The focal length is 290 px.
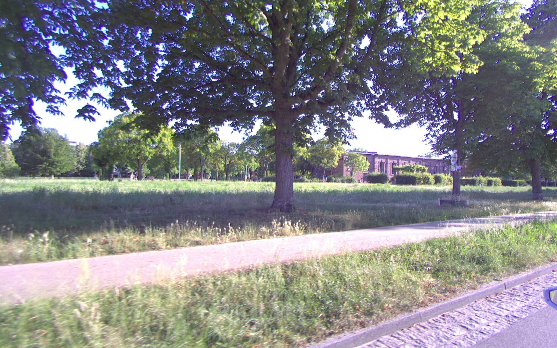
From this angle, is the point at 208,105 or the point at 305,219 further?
the point at 208,105

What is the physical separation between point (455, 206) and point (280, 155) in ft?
25.6

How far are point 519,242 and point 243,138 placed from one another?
151ft

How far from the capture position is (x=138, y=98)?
7.37 m

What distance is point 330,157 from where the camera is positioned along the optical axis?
5681 cm

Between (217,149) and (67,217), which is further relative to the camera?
(217,149)

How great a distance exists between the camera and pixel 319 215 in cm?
794

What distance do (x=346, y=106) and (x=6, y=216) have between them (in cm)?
871

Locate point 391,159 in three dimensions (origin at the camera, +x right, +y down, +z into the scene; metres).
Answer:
(26.61, -3.75, 68.78)

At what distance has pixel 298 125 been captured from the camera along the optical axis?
33.7 ft

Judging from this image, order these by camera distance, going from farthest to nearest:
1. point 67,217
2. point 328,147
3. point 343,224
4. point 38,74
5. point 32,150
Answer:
point 32,150, point 328,147, point 38,74, point 343,224, point 67,217

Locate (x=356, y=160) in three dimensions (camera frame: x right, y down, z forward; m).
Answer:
(14.30, -2.84, 54.02)

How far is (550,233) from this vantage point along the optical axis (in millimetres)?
6844

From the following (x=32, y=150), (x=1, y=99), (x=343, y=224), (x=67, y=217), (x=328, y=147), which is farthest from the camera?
(x=32, y=150)

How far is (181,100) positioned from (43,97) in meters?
4.00

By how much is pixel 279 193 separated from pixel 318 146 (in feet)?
155

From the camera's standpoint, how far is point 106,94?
8.25m

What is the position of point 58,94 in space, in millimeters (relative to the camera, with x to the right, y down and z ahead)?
(-7230, -2552, 9291)

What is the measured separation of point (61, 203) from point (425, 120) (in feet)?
54.8

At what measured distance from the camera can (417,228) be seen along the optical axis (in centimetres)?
717

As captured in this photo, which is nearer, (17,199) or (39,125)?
(17,199)

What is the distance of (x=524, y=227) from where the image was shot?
7195 millimetres

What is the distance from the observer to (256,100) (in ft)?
25.4
